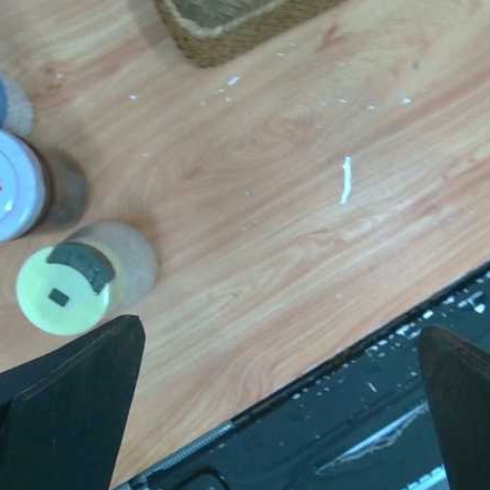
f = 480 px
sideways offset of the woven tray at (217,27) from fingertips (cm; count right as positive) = -3.9
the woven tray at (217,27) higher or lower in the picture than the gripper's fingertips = higher
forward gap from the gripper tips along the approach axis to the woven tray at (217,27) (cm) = 20.0
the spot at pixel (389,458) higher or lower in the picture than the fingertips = lower
